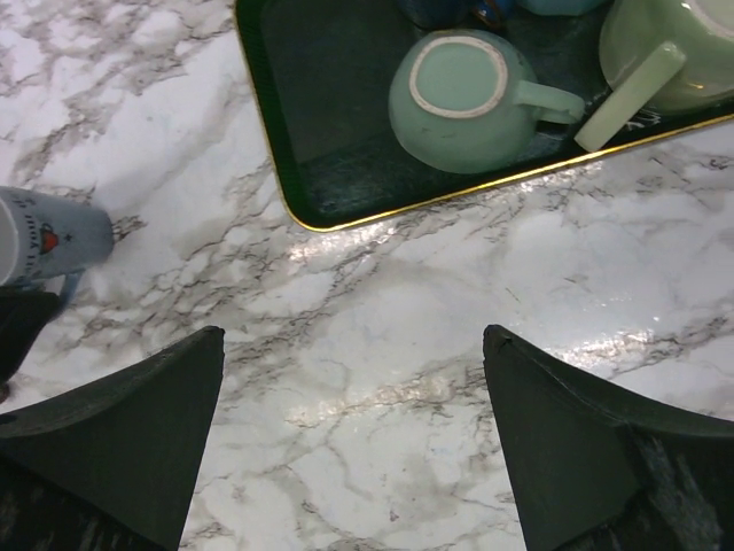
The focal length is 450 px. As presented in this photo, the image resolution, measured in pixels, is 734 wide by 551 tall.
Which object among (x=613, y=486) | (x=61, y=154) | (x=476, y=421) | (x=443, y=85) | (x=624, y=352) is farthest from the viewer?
(x=61, y=154)

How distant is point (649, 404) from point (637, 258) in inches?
9.17

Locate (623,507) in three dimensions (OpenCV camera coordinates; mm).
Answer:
(39, 35, 68)

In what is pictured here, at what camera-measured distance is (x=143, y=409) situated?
0.315 feet

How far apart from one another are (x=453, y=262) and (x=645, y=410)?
0.766ft

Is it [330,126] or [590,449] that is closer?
[590,449]

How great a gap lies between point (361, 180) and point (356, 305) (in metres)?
0.089

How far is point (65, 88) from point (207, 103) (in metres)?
0.132

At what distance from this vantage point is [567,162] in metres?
0.264

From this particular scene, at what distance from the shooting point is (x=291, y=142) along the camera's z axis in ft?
1.054

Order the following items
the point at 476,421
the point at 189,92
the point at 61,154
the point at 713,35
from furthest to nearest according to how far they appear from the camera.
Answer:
1. the point at 61,154
2. the point at 189,92
3. the point at 476,421
4. the point at 713,35

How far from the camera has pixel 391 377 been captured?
12.93 inches

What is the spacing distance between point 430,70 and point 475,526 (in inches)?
12.13

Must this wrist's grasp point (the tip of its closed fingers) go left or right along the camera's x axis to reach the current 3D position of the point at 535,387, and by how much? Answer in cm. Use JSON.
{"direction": "right", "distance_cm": 4.4}

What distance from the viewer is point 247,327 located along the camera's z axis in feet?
1.153

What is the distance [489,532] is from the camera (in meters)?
0.325

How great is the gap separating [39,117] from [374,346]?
33.9 centimetres

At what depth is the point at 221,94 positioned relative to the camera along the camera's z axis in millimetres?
334

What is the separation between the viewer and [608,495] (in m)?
0.071

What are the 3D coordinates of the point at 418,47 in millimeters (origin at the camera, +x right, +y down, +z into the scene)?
(27, -128, 248)

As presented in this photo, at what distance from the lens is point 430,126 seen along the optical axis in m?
0.246

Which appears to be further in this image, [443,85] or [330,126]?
[330,126]

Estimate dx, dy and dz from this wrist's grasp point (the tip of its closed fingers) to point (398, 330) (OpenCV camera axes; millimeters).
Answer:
(26, 18, 174)

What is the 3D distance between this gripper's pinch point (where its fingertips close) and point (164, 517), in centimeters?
7.1

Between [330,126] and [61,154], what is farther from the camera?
[61,154]

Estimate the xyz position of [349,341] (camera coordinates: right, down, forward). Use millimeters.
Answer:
(-15, 47, 333)

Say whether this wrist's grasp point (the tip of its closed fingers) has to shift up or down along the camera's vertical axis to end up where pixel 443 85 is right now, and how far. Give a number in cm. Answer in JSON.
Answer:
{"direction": "up", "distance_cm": 12.0}
